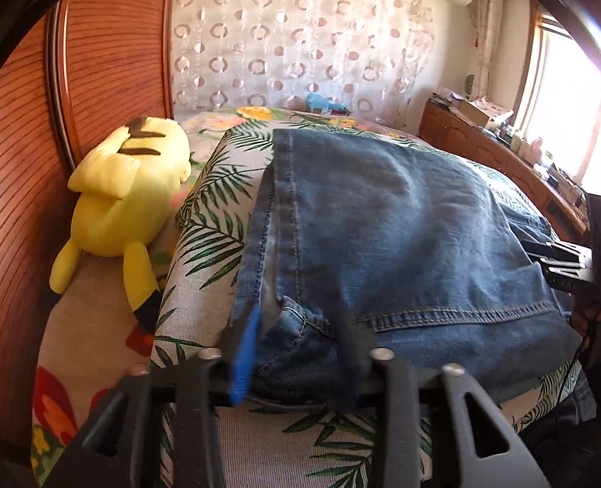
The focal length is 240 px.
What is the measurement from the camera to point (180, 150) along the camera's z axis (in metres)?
0.503

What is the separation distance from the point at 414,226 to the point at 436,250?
0.022 metres

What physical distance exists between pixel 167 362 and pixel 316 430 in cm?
8.7

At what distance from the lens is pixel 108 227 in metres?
0.320

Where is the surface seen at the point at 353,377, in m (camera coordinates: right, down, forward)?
(0.017, 0.041, 0.066)

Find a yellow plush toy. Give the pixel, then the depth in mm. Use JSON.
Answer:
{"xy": [125, 191], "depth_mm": 303}

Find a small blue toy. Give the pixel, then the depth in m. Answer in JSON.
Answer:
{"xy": [322, 103], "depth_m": 1.703}

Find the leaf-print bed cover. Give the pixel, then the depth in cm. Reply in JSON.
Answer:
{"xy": [208, 206], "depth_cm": 20.0}

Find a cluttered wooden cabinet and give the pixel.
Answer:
(497, 152)

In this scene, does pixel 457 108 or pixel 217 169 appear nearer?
pixel 217 169

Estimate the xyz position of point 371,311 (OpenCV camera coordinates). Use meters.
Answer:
(0.033, 0.031, 0.106)

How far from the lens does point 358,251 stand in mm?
125

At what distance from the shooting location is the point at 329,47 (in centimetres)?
143.0

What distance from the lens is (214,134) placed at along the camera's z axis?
80.6cm

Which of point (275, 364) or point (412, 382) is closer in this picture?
point (412, 382)

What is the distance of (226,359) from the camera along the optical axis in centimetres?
7.1

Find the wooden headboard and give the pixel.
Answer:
(28,163)

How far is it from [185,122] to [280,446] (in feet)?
3.905

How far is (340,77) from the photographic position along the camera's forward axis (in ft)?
5.340

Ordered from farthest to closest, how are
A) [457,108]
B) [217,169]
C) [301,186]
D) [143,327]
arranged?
[457,108] > [143,327] > [217,169] > [301,186]

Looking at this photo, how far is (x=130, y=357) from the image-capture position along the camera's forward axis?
0.276m

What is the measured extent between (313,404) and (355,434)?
33 millimetres
